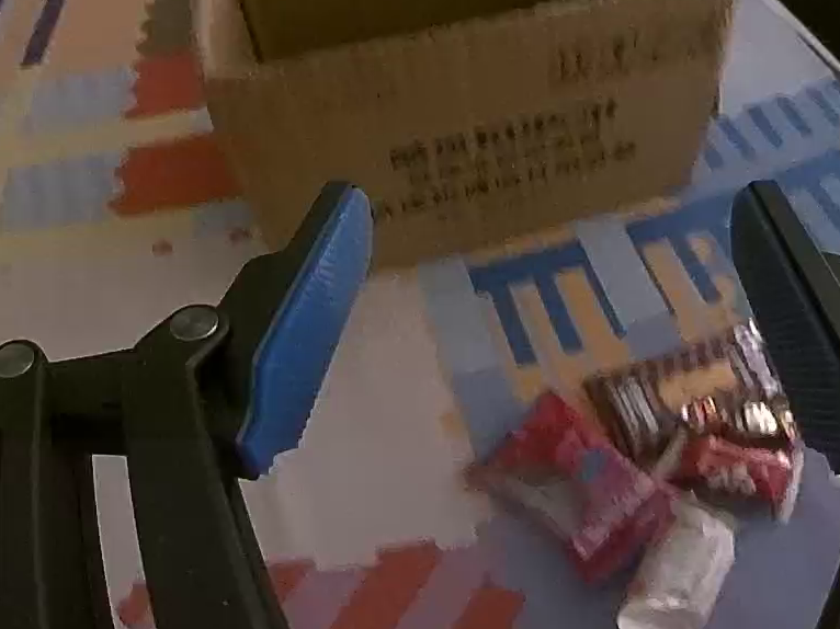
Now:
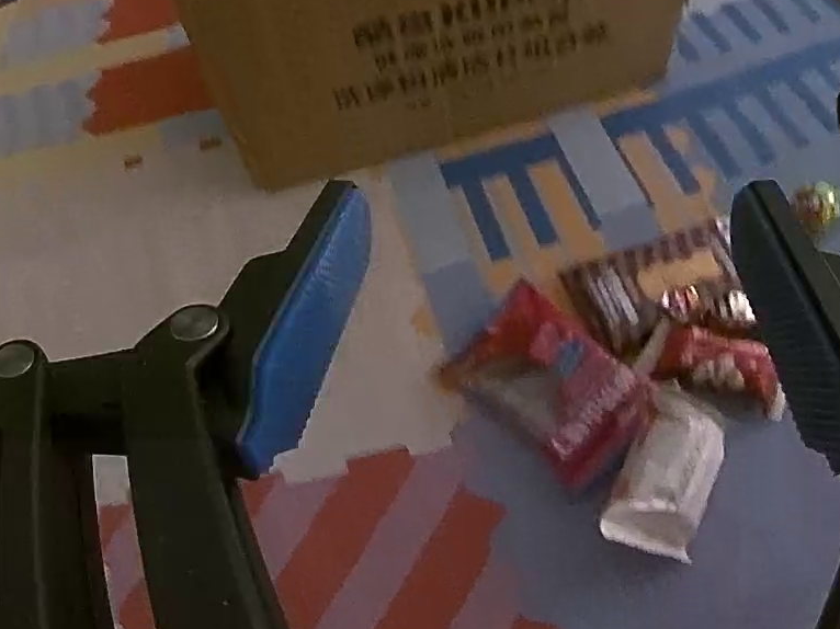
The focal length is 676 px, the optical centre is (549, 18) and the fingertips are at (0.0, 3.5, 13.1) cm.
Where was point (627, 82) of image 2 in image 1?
[653, 191]
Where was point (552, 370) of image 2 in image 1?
[575, 476]
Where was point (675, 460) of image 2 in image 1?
[688, 562]
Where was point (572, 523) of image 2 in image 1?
[590, 617]
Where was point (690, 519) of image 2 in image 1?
[700, 614]
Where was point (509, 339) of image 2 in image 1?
[535, 445]
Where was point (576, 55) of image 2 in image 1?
[605, 170]
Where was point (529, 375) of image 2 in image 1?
[553, 480]
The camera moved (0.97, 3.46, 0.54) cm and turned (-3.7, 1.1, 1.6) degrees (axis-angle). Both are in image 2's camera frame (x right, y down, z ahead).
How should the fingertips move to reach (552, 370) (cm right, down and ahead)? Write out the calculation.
Same point in image 1: (575, 476)
Lens distortion: too large to triangulate
Depth ≈ 23.2 cm
Right of the camera ≈ 0.1 cm
Down from the camera ≈ 13.4 cm
From the fingertips = (right, down, depth) − fingertips = (0.1, 13.4, 23.2) − (0.0, 3.5, 13.1) = (0.1, 9.9, 10.1) cm
Between the fingers? no
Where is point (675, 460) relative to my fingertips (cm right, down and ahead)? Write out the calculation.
Same point in image 1: (688, 562)
Lens distortion: too large to triangulate
Depth ≈ 18.9 cm
Right of the camera ≈ 4.2 cm
Down from the camera ≈ 14.9 cm
From the fingertips = (right, down, depth) − fingertips = (4.2, 14.9, 18.9) − (0.0, 3.5, 13.1) = (4.2, 11.4, 5.8) cm
Between the fingers? no
